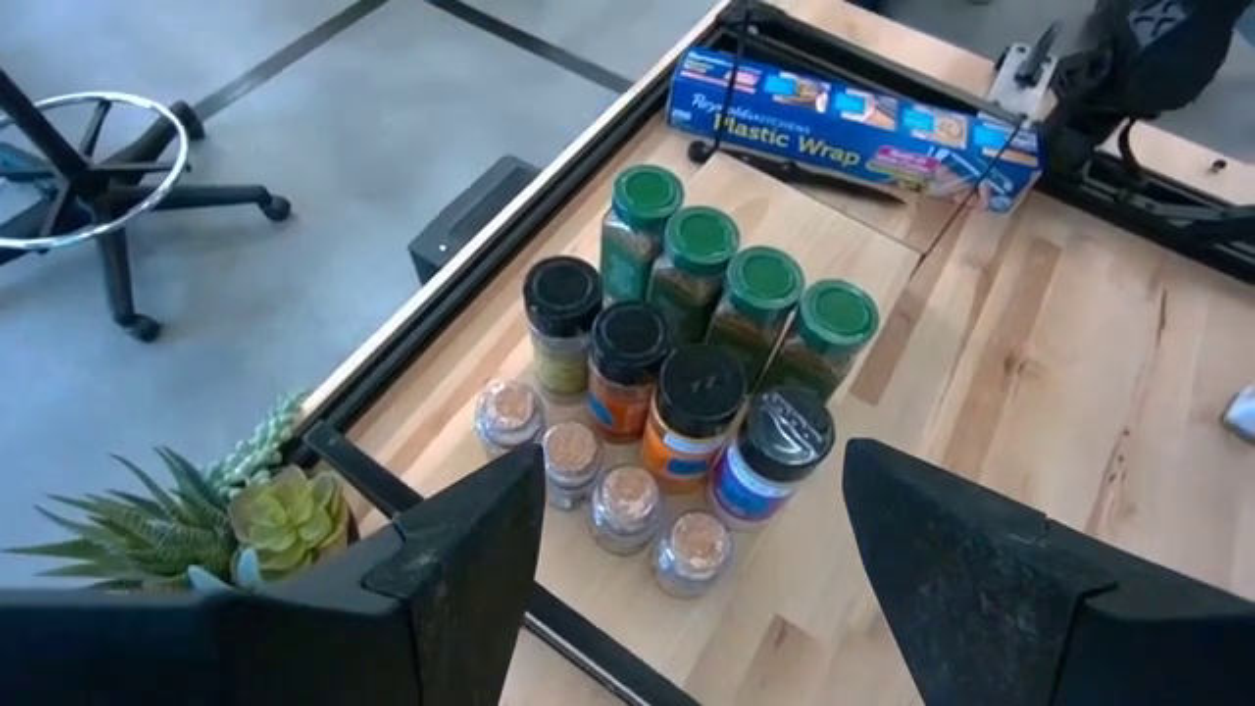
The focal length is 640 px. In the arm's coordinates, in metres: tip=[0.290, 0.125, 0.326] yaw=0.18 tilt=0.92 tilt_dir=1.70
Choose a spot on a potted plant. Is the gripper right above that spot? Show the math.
Potted plant: at (234, 514)
Going straight down, the gripper lands at: (619, 682)
Offset right in the picture ≈ -0.213 m
Offset up in the picture ≈ 0.072 m
Picture right, in the arm's axes = (cos(yaw), sin(yaw)) = (cos(0.18), sin(0.18)) = (0.984, 0.179)
Picture up, in the arm's axes = (-sin(yaw), cos(yaw)) = (-0.179, 0.984)
Move = offset right × picture right + offset up × picture up = -0.213 × (0.984, 0.179) + 0.072 × (-0.179, 0.984) = (-0.222, 0.033) m
Goal = tip + move = (0.290, 0.125) + (-0.222, 0.033) = (0.068, 0.158) m
Distance to move = √((-0.222)² + 0.033²) = 0.224 m
Lined up (within 0.02 m)? 0.224 ≥ 0.02, so no
